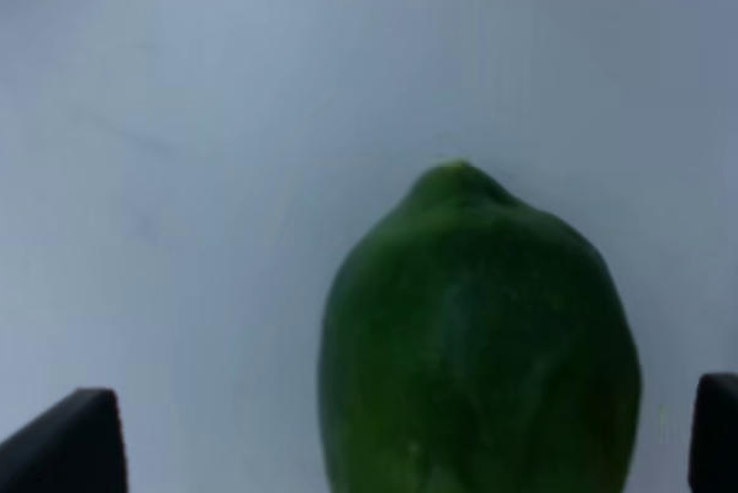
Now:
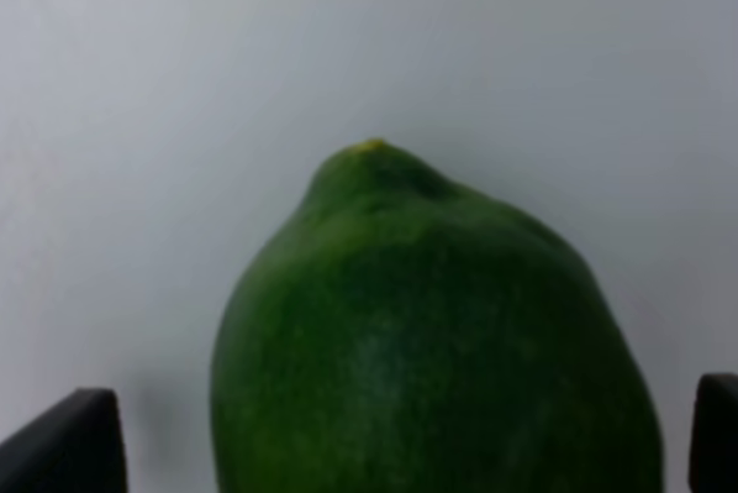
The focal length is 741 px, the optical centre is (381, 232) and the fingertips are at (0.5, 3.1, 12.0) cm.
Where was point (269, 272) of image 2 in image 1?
[384, 239]
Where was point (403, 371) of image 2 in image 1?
[473, 306]
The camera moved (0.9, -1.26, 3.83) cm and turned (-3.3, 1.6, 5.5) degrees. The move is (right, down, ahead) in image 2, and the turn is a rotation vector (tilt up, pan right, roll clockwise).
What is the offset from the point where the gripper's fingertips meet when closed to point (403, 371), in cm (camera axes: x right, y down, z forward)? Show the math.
In image 1: (473, 306)
Lens distortion: small
With the camera's turn undone = (473, 306) rotated by (3.3, -1.6, -5.5) degrees = (456, 255)
Parallax in y = 255 - 371 = -116 px
Pixels from centre = 255 - 232 = 23 px
Depth = (focal length * move down - pixels from centre * move ahead) / parallax = (741 * (-1.26) - 23 * 3.83) / (-116) = (-933.66 - 88.09) / (-116) = -1021.75 / (-116) = 8.8 cm
Right of the camera = (x - centre x) * depth / focal length = (403 - 381) * 8.8 / 741 = 0.3 cm
Down from the camera = (y - centre y) * depth / focal length = (371 - 232) * 8.8 / 741 = 1.7 cm
From the fingertips = (right, down, depth) - fingertips = (0.3, 1.7, 8.8) - (0.5, 3.1, 12.0) = (-0.2, -1.4, -3.2) cm
If I closed now, would that point be between the fingertips? no
